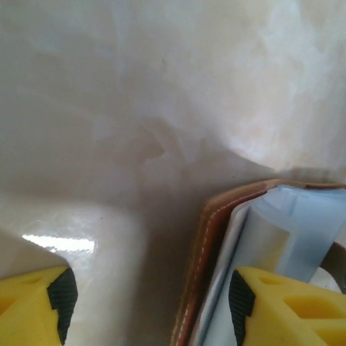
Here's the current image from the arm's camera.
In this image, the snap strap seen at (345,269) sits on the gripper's right.
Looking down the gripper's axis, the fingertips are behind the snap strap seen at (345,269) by 58mm.
